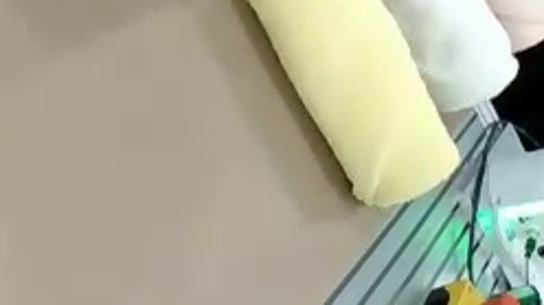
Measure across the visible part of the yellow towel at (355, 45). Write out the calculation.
Physical size: about 8.0 cm
Opposite edges: (291, 82), (395, 24)
Size in pixels = sqrt((395 - 291)^2 + (82 - 24)^2) = 119 px
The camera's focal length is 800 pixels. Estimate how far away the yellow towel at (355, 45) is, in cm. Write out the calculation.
Depth = focal length * physical size / size in pixels = 800 * 8.0 / 119 = 53.8 cm
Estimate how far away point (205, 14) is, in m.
0.512
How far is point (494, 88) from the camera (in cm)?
66.3
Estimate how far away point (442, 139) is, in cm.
53.8
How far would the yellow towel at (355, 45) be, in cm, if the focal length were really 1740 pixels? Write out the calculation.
Depth = focal length * physical size / size in pixels = 1740 * 8.0 / 119 = 117.0 cm
